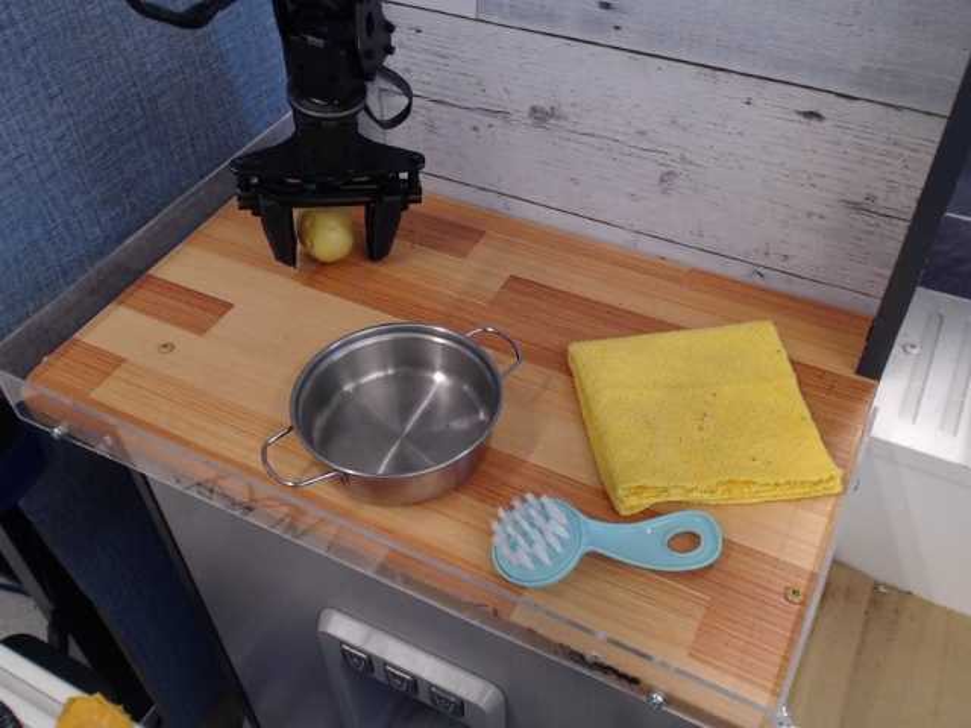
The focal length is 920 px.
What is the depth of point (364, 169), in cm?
49.4
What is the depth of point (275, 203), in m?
0.494
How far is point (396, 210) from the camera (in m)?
0.512
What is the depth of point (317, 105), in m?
0.452
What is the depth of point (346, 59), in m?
0.431
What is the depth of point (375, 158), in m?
0.501
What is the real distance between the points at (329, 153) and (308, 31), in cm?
6.6
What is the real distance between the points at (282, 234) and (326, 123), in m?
0.083
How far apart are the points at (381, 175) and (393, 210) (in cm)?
2.0
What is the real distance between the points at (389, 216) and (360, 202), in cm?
1.8
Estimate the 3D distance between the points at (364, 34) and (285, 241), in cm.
13.9
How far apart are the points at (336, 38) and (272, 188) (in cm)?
9.8
